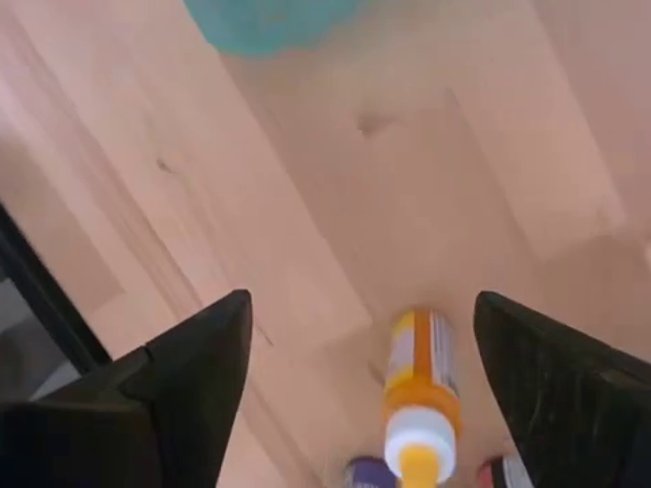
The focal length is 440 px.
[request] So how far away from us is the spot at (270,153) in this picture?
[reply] 24.2 cm
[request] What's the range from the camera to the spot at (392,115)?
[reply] 22.3 cm
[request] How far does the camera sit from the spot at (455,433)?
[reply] 17.6 cm
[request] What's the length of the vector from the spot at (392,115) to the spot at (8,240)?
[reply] 26.5 cm
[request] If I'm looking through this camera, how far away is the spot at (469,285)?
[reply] 24.1 cm
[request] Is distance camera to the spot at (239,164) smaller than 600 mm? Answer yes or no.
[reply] yes
